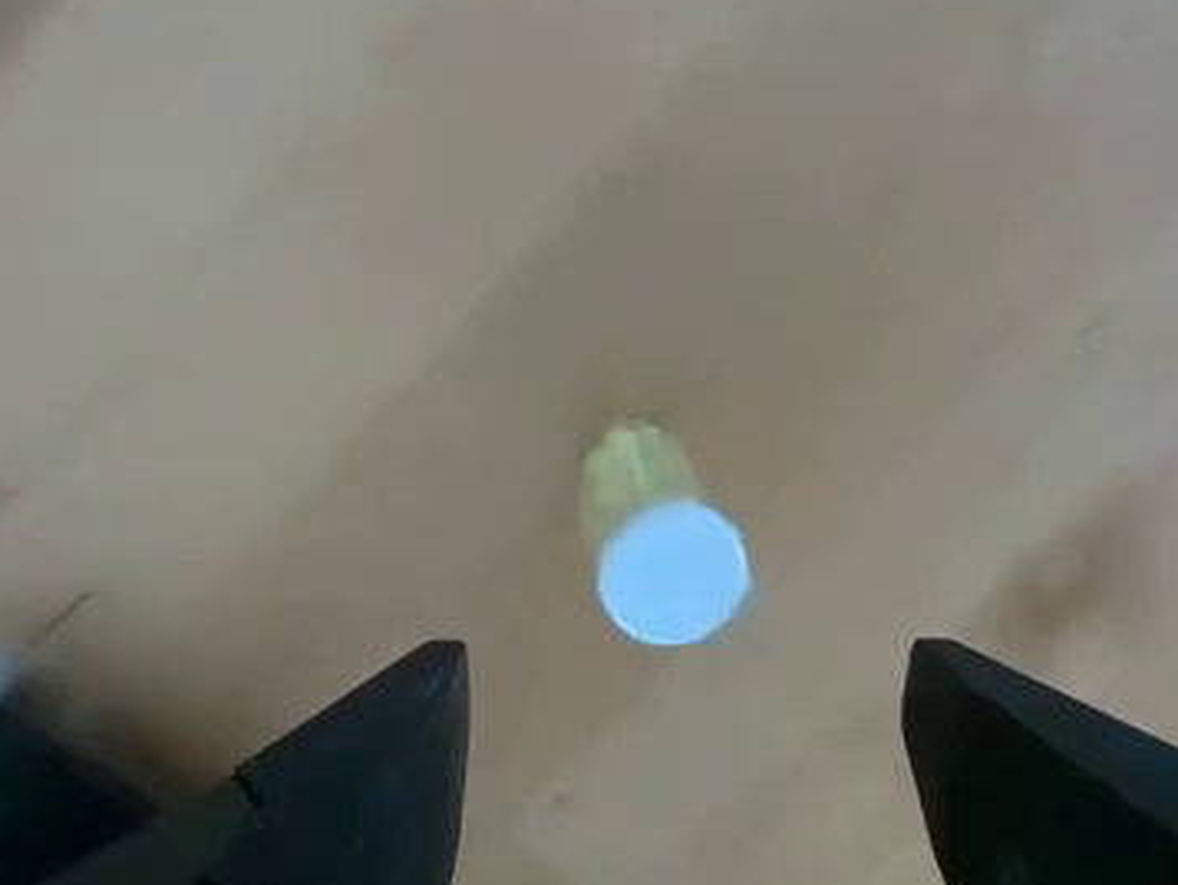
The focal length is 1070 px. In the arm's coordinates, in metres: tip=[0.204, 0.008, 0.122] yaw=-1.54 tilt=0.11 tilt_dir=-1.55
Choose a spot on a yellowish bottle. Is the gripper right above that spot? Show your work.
Yellowish bottle: at (664, 553)
Going straight down, the gripper lands at: (563, 380)
Offset right in the picture ≈ 0.013 m
Offset up in the picture ≈ -0.018 m
Picture right, in the arm's axes = (cos(yaw), sin(yaw)) = (cos(-1.54), sin(-1.54)) = (0.031, -1.000)
Picture up, in the arm's axes = (-sin(yaw), cos(yaw)) = (1.000, 0.031)
Move = offset right × picture right + offset up × picture up = 0.013 × (0.031, -1.000) + (-0.018) × (1.000, 0.031) = (-0.018, -0.014) m
New position = tip + move = (0.204, 0.008) + (-0.018, -0.014) = (0.186, -0.006) m
Distance to move = √((-0.018)² + (-0.014)²) = 0.023 m
Lined up (within 0.02 m)? 0.023 ≥ 0.02, so no
